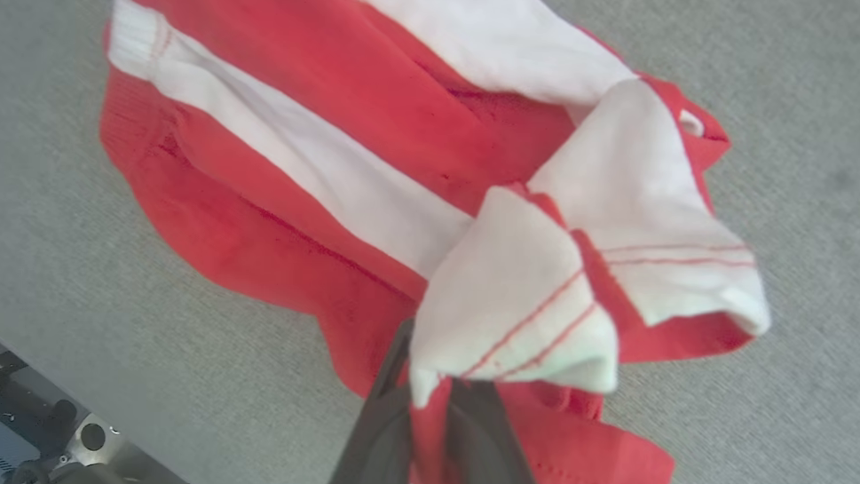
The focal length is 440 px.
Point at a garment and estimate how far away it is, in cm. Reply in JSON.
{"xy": [398, 154], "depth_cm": 13.2}
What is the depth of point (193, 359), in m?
0.19
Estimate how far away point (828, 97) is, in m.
0.16
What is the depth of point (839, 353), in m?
0.17
